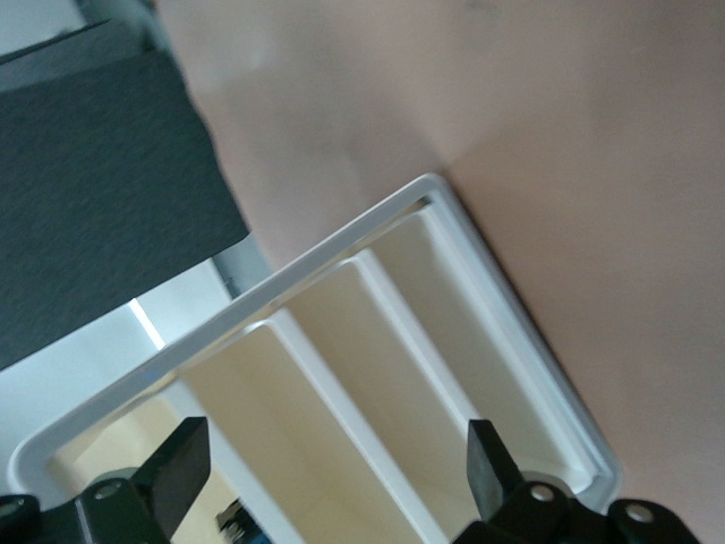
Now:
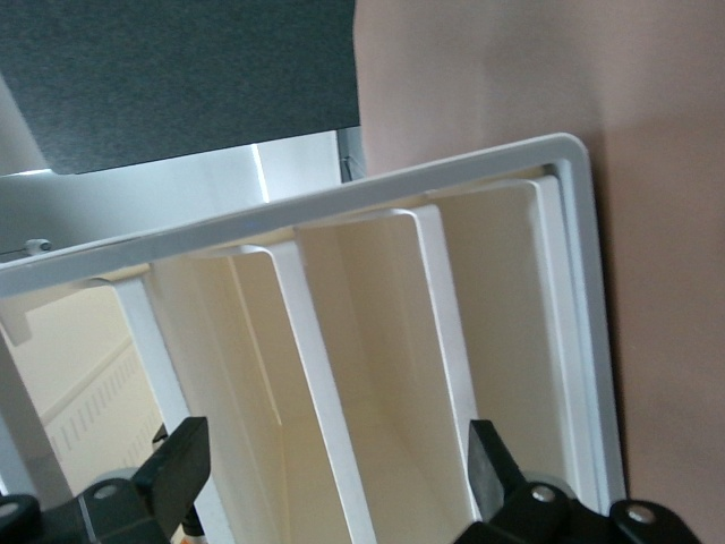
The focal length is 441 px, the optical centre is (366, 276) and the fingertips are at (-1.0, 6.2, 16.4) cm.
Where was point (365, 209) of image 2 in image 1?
[315, 271]
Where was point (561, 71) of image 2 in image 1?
[403, 139]
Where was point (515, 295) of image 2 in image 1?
[442, 297]
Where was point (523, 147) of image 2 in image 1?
[403, 192]
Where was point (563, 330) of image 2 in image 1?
[489, 307]
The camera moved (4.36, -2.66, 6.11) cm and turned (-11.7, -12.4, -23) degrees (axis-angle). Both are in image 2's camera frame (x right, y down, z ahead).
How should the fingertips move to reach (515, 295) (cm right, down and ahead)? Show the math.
Same point in image 1: (442, 297)
Lens distortion: small
Corrected for the turn = (442, 297) rotated by (11.7, 12.4, 23) degrees = (547, 257)
Parallax in y = 257 - 295 = -38 px
Pixels from centre = 257 - 276 = -19 px
Depth = (focal length * move down - pixels from centre * move ahead) / parallax = (441 * (-2.66) - (-19) * 6.11) / (-38) = (-1173.06 - (-116.09)) / (-38) = -1056.97 / (-38) = 27.8 cm
Right of the camera = (x - centre x) * depth / focal length = (515 - 366) * 27.8 / 441 = 9.4 cm
Down from the camera = (y - centre y) * depth / focal length = (295 - 276) * 27.8 / 441 = 1.2 cm
Offset = (right, down, depth) - fingertips = (9.4, 1.2, 27.8) - (-1.0, 6.2, 16.4) = (10.4, -5.0, 11.4) cm
Is that point where the fingertips would close? no
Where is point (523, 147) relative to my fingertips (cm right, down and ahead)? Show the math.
Same point in image 1: (403, 192)
Lens distortion: small
Corrected for the turn = (403, 192) rotated by (11.7, 12.4, 23) degrees = (559, 133)
Parallax in x = 559 - 523 = 36 px
Pixels from centre = 559 - 366 = 193 px
Depth = (focal length * move right - pixels from centre * move ahead) / parallax = (441 * 4.36 - 193 * 6.11) / 36 = (1922.76 - 1179.23) / 36 = 743.53 / 36 = 20.7 cm
Right of the camera = (x - centre x) * depth / focal length = (523 - 366) * 20.7 / 441 = 7.4 cm
Down from the camera = (y - centre y) * depth / focal length = (147 - 276) * 20.7 / 441 = -6.1 cm
Offset = (right, down, depth) - fingertips = (7.4, -6.1, 20.7) - (-1.0, 6.2, 16.4) = (8.4, -12.3, 4.3) cm
Is that point where the fingertips would close? no
